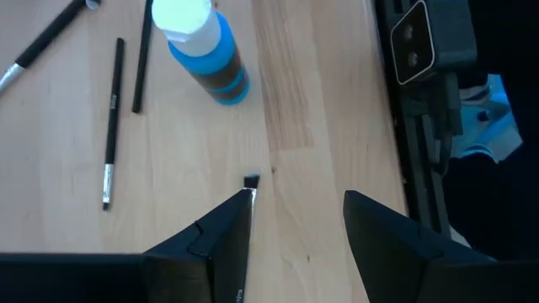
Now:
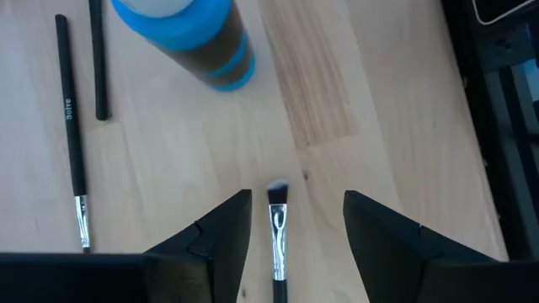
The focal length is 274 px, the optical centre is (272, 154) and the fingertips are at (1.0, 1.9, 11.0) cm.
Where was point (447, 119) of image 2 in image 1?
[377, 144]
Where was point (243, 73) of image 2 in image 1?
[239, 94]
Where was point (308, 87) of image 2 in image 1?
[283, 109]
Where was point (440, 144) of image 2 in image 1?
[371, 161]
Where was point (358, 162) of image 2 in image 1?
[311, 166]
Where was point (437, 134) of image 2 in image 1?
[370, 154]
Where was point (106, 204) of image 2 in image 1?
[126, 172]
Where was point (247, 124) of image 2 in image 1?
[236, 129]
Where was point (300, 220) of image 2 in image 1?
[265, 204]
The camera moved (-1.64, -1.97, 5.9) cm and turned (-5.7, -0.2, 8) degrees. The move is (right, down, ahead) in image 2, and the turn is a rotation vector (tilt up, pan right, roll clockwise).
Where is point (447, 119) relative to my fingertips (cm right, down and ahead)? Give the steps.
In image 1: (377, 144)
Lens distortion: small
With the camera's turn undone = (377, 144) rotated by (5.7, 0.2, -8) degrees = (375, 102)
Parallax in x = 375 − 447 = -72 px
Pixels from centre = 375 − 272 = 103 px
Depth = (focal length × move right − pixels from centre × move ahead) ÷ parallax = (274 × (-1.64) − 103 × 5.9) ÷ (-72) = (-449.36 − 607.7) ÷ (-72) = -1057.06 ÷ (-72) = 14.7 cm
Right of the camera = (x − centre x) × depth ÷ focal length = (447 − 272) × 14.7 ÷ 274 = 9.4 cm
Down from the camera = (y − centre y) × depth ÷ focal length = (119 − 154) × 14.7 ÷ 274 = -1.9 cm
From the fingertips = (right, down, depth) − fingertips = (9.4, -1.9, 14.7) − (1.0, 1.9, 11.0) = (8.4, -3.8, 3.7) cm
Between the fingers? no
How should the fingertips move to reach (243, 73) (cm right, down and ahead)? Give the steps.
In image 1: (239, 94)
Lens distortion: small
With the camera's turn undone = (239, 94) rotated by (5.7, 0.2, -8) degrees = (229, 70)
Parallax in x = 229 − 243 = -14 px
Pixels from centre = 229 − 272 = -43 px
Depth = (focal length × move right − pixels from centre × move ahead) ÷ parallax = (274 × (-1.64) − (-43) × 5.9) ÷ (-14) = (-449.36 − (-253.7)) ÷ (-14) = -195.66 ÷ (-14) = 14.0 cm
Right of the camera = (x − centre x) × depth ÷ focal length = (243 − 272) × 14.0 ÷ 274 = -1.5 cm
Down from the camera = (y − centre y) × depth ÷ focal length = (73 − 154) × 14.0 ÷ 274 = -4.1 cm
From the fingertips = (right, down, depth) − fingertips = (-1.5, -4.1, 14.0) − (1.0, 1.9, 11.0) = (-2.5, -6.0, 3.0) cm
Between the fingers? no
